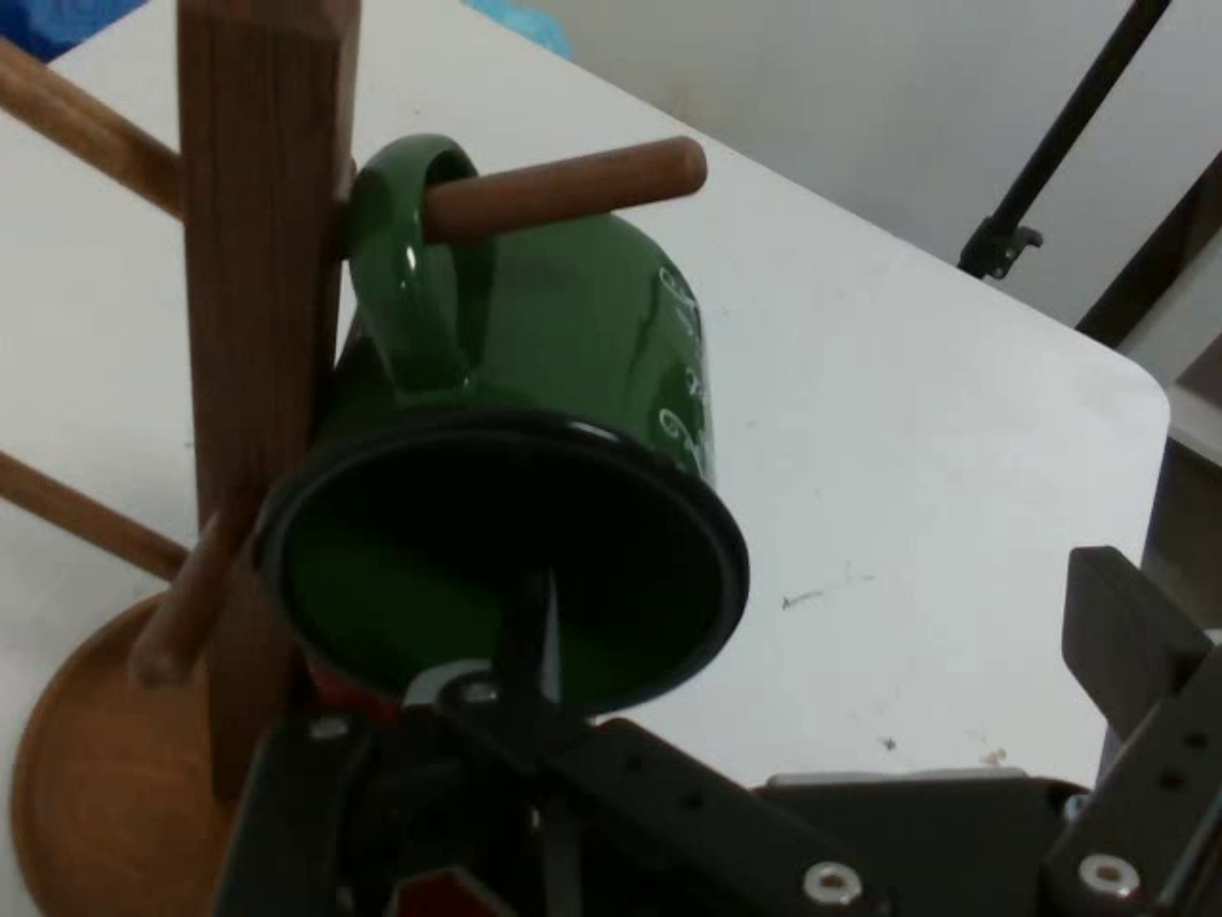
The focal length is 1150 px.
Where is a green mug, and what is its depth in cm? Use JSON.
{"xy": [516, 415], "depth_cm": 18.4}
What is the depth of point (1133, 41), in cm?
66.7
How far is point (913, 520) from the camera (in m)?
0.541
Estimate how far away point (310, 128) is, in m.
0.167
